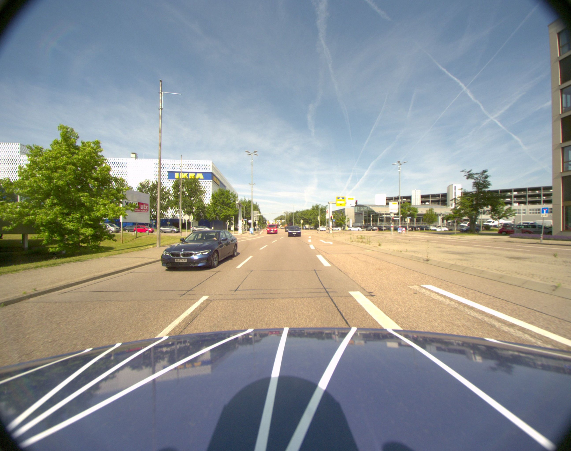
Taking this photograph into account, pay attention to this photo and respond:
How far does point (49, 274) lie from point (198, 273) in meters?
4.71

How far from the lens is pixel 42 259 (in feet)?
52.6

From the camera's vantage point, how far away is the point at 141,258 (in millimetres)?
9863

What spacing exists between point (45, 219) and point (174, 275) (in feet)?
33.7

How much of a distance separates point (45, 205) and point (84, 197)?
11.9 feet

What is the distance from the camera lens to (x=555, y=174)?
24.5m

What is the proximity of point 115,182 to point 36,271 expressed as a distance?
942 centimetres

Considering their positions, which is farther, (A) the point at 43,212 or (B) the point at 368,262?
(A) the point at 43,212

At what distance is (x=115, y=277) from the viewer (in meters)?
6.76

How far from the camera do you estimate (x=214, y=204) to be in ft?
226

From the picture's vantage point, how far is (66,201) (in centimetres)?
1272

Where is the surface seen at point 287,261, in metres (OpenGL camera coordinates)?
(0.02, -1.59, -9.32)

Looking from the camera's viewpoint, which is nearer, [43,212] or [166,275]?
[166,275]

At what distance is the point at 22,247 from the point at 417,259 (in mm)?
39755

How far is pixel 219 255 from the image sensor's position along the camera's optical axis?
26.6ft

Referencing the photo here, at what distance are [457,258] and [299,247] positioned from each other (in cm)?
929

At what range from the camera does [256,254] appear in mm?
11780

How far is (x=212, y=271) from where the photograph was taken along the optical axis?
292 inches

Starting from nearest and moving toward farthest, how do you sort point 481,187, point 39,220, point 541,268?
1. point 541,268
2. point 39,220
3. point 481,187

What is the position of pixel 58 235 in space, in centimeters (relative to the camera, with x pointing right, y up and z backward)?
(-1375, -45, -1212)

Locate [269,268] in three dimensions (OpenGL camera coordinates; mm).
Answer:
(-689, -1614, -8048)

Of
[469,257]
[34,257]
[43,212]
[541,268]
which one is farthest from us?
[34,257]
